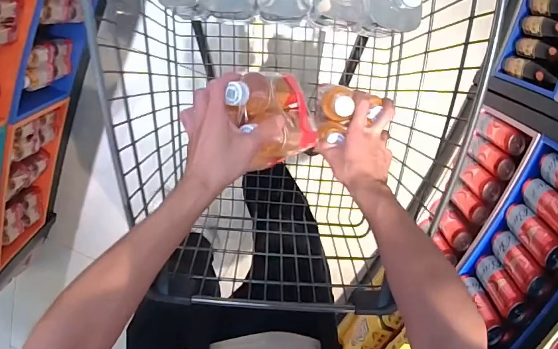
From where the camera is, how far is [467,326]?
0.328 meters

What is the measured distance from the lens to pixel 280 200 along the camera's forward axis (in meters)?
1.222

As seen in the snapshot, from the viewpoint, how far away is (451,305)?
345mm

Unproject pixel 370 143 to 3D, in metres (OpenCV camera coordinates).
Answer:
(0.130, -0.044, 0.567)

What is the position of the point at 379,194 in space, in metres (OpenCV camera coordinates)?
(0.129, 0.024, 0.512)

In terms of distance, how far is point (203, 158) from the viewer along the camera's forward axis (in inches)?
17.10

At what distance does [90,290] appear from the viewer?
12.83 inches

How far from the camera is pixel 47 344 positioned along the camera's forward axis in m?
0.291

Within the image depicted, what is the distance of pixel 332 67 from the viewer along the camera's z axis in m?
1.305

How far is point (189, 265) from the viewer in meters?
0.950

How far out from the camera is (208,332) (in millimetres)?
548
